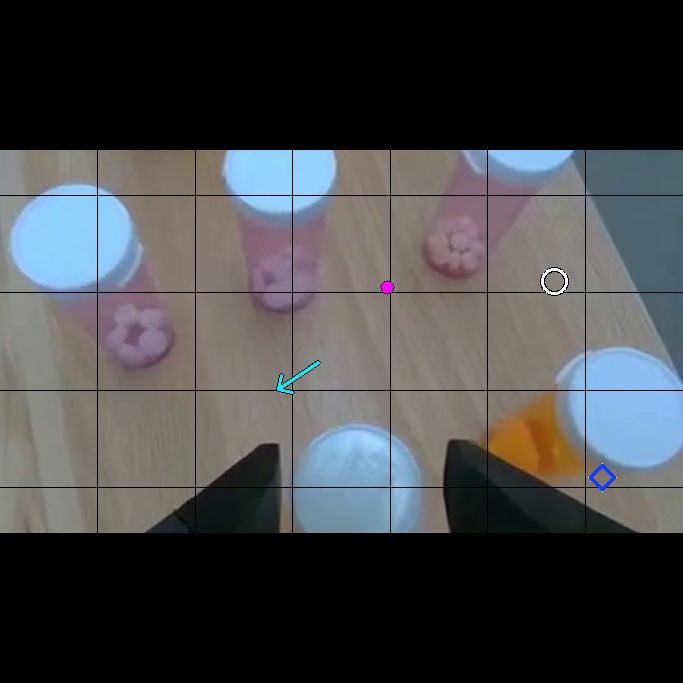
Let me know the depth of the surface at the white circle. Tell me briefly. Close to 19.5 cm.
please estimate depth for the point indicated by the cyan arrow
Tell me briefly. Its depth is about 17.3 cm.
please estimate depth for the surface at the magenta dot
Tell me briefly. It's 18.8 cm away.
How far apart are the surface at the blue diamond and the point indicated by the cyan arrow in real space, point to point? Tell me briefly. approx 10.4 cm
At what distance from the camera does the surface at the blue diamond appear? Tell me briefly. 17.3 cm or so.
